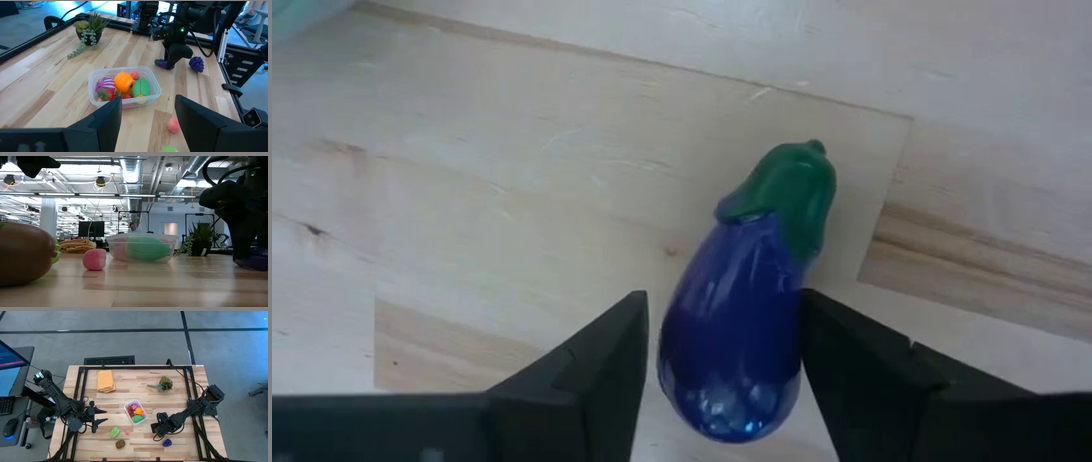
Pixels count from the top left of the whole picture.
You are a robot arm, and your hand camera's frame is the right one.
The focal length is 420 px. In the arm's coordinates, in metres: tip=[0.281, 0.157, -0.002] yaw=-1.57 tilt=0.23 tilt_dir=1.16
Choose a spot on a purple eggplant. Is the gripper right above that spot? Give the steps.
Purple eggplant: at (749, 325)
Spot straight below the gripper: (723, 305)
Error right in the image ≈ 0.008 m
Error up in the image ≈ 0.004 m
Image right, in the arm's axes = (cos(yaw), sin(yaw)) = (cos(-1.57), sin(-1.57)) = (0.001, -1.000)
Image up, in the arm's axes = (-sin(yaw), cos(yaw)) = (1.000, 0.001)
Move = error right × image right + error up × image up = 0.008 × (0.001, -1.000) + 0.004 × (1.000, 0.001) = (0.004, -0.008) m
Target = tip + move = (0.281, 0.157) + (0.004, -0.008) = (0.285, 0.149) m
Length of the move = √(0.004² + (-0.008)²) = 0.009 m
Lined up (within 0.02 m)? 0.009 < 0.02, so yes
